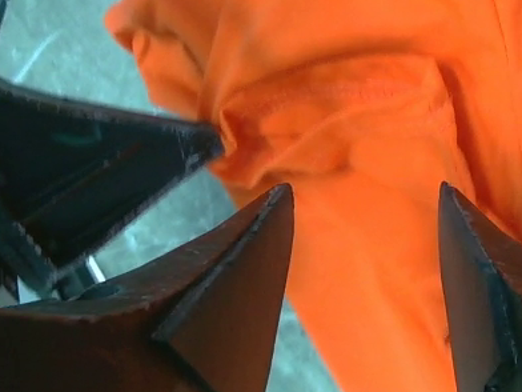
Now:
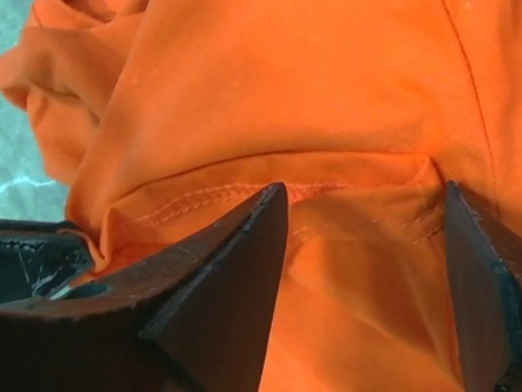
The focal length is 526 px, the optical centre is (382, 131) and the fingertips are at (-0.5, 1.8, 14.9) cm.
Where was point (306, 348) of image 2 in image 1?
[365, 222]
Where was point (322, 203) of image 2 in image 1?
[374, 99]
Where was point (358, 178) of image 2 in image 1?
[400, 76]
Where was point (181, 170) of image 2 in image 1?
[264, 77]
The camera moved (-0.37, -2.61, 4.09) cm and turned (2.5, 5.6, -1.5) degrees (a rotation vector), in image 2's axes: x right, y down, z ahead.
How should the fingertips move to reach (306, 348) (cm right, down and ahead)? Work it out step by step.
Same point in image 1: (365, 222)
Lens distortion: small
Without the rotation = (365, 222) rotated by (-2.5, -5.6, 1.5) degrees = (310, 246)
Disparity in y = 246 − 348 = -102 px
Pixels from centre = 246 − 131 = 115 px
Depth = (focal length × move down − pixels from centre × move ahead) ÷ disparity = (526 × (-2.61) − 115 × 4.09) ÷ (-102) = (-1372.86 − 470.35) ÷ (-102) = -1843.21 ÷ (-102) = 18.1 cm
Right of the camera = (x − centre x) × depth ÷ focal length = (306 − 382) × 18.1 ÷ 526 = -2.6 cm
Down from the camera = (y − centre y) × depth ÷ focal length = (348 − 131) × 18.1 ÷ 526 = 7.5 cm
Offset = (right, down, depth) − fingertips = (-2.6, 7.5, 18.1) − (-0.5, 1.8, 14.9) = (-2.1, 5.7, 3.2) cm
Between the fingers? no
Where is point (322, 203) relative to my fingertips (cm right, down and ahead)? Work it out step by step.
Same point in image 1: (374, 99)
Lens distortion: small
Without the rotation = (374, 99) rotated by (-2.5, -5.6, 1.5) degrees = (323, 121)
Disparity in y = 121 − 203 = -82 px
Pixels from centre = 121 − 131 = -10 px
Depth = (focal length × move down − pixels from centre × move ahead) ÷ disparity = (526 × (-2.61) − (-10) × 4.09) ÷ (-82) = (-1372.86 − (-40.9)) ÷ (-82) = -1331.96 ÷ (-82) = 16.2 cm
Right of the camera = (x − centre x) × depth ÷ focal length = (322 − 382) × 16.2 ÷ 526 = -1.8 cm
Down from the camera = (y − centre y) × depth ÷ focal length = (203 − 131) × 16.2 ÷ 526 = 2.2 cm
Offset = (right, down, depth) − fingertips = (-1.8, 2.2, 16.2) − (-0.5, 1.8, 14.9) = (-1.3, 0.4, 1.3) cm
Between the fingers? maybe
